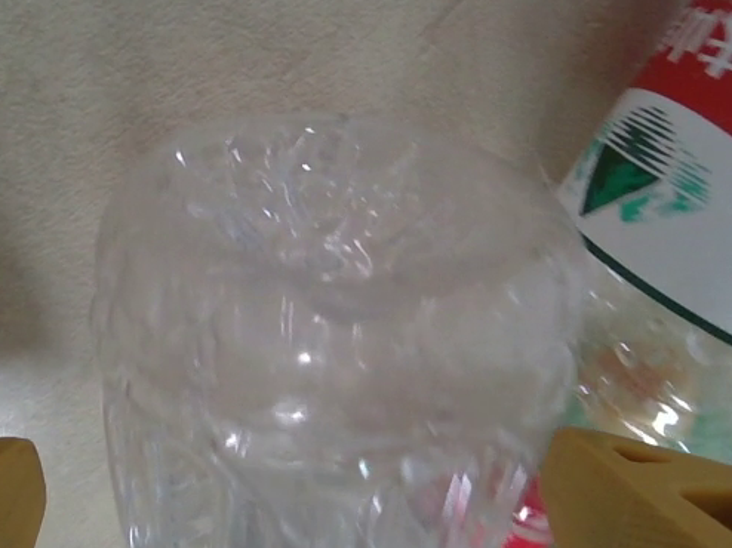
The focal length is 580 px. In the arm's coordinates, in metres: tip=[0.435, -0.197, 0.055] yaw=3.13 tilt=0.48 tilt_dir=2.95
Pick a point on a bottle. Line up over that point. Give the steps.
Bottle: at (338, 299)
Going straight down, the gripper lands at: (219, 351)
Gap right in the picture ≈ 0.027 m
Gap up in the picture ≈ 0.004 m
Picture right, in the arm's axes = (cos(yaw), sin(yaw)) = (cos(3.13), sin(3.13)) = (-1.000, 0.012)
Picture up, in the arm's axes = (-sin(yaw), cos(yaw)) = (-0.012, -1.000)
Move = gap right × picture right + gap up × picture up = 0.027 × (-1.000, 0.012) + 0.004 × (-0.012, -1.000) = (-0.027, -0.004) m
New position = tip + move = (0.435, -0.197) + (-0.027, -0.004) = (0.408, -0.201) m
Distance to move = √((-0.027)² + (-0.004)²) = 0.027 m
Lined up already (within 0.02 m)? 0.027 ≥ 0.02, so no
